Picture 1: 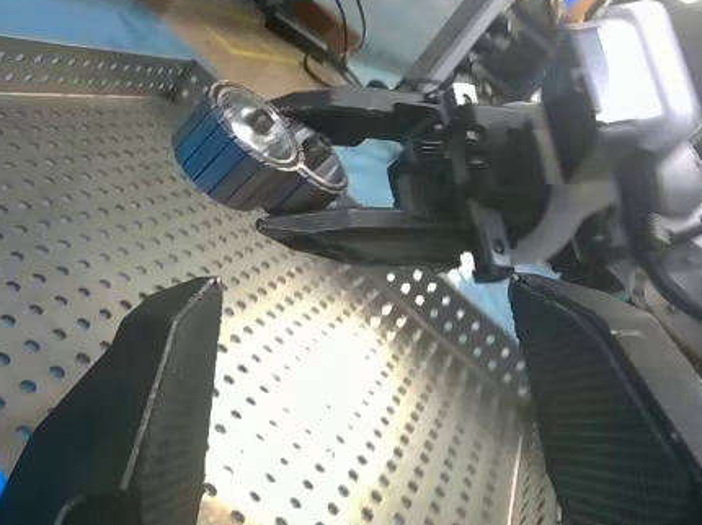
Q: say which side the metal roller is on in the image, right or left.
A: Left
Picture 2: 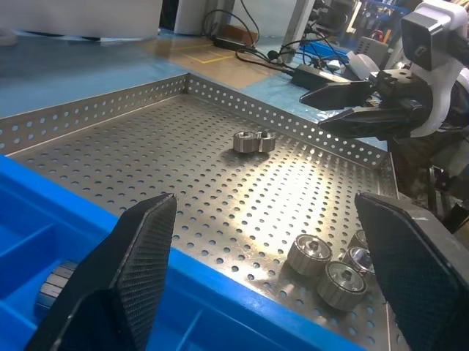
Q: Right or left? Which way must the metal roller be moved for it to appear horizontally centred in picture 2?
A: Left
